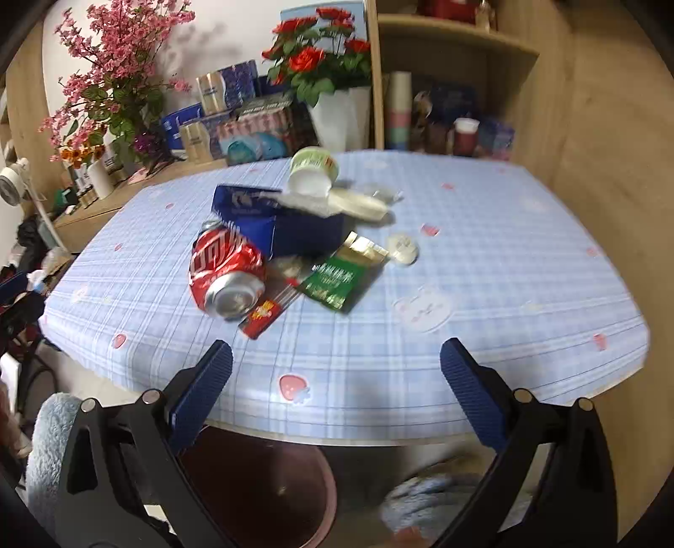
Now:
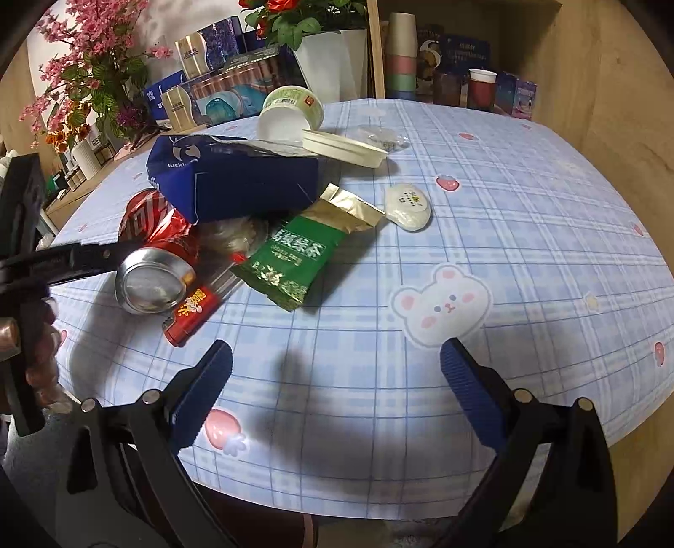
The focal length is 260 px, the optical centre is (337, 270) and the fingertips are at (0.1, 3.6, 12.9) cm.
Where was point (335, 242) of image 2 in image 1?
[359, 273]
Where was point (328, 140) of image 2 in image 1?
[346, 199]
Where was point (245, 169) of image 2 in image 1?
[301, 224]
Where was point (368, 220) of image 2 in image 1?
[376, 259]
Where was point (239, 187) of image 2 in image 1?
[297, 235]
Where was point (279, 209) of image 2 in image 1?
[318, 251]
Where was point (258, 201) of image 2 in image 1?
[307, 245]
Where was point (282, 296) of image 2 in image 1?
[328, 305]
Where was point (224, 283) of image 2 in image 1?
[284, 297]
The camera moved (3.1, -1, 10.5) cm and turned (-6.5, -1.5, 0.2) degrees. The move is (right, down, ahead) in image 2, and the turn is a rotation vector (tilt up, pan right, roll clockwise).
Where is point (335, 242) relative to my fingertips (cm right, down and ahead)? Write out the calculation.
Same point in image 1: (359, 273)
Lens distortion: small
Corrected for the turn = (359, 273) rotated by (6.5, 1.5, -0.2) degrees = (366, 243)
Shift in x = 366 − 335 = 31 px
Pixels from centre = 366 − 337 = 29 px
Depth = (focal length × move right − pixels from centre × move ahead) ÷ shift = (260 × 3.1 − 29 × 10.5) ÷ 31 = (806 − 304.5) ÷ 31 = 501.5 ÷ 31 = 16.2 cm
Right of the camera = (x − centre x) × depth ÷ focal length = (335 − 337) × 16.2 ÷ 260 = -0.1 cm
Down from the camera = (y − centre y) × depth ÷ focal length = (242 − 270) × 16.2 ÷ 260 = -1.7 cm
Offset = (right, down, depth) − fingertips = (-0.1, -1.7, 16.2) − (0.1, 3.6, 12.9) = (-0.2, -5.3, 3.3) cm
Between the fingers? no
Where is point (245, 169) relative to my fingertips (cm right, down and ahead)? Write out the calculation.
Same point in image 1: (301, 224)
Lens distortion: too large to triangulate
Estimated depth ≈ 16.0 cm
Right of the camera ≈ -6.3 cm
Down from the camera ≈ -6.9 cm
Offset = (right, down, depth) − fingertips = (-6.3, -6.9, 16.0) − (0.1, 3.6, 12.9) = (-6.4, -10.5, 3.1) cm
Between the fingers? no
